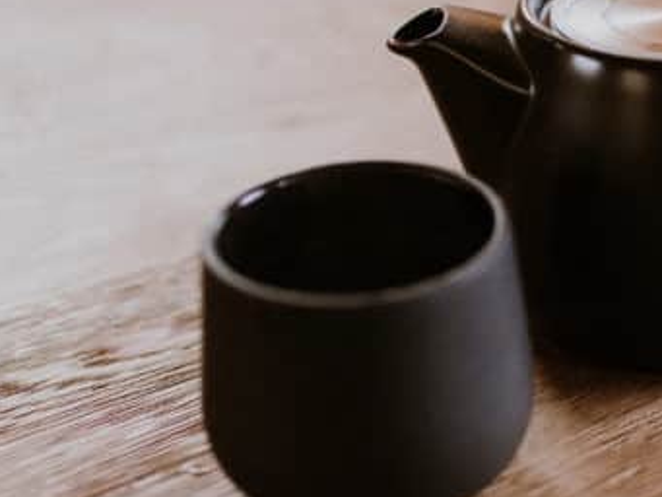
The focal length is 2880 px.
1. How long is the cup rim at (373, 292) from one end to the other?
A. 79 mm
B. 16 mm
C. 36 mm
A
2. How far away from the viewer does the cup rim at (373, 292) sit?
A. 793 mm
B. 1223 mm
A
